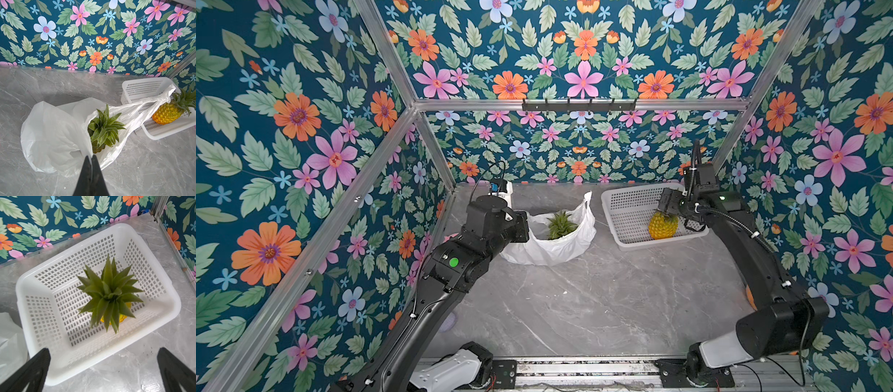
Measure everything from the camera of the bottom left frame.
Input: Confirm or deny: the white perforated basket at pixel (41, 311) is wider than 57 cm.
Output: No.
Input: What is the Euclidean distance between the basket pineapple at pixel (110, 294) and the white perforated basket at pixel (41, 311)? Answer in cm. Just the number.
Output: 24.7
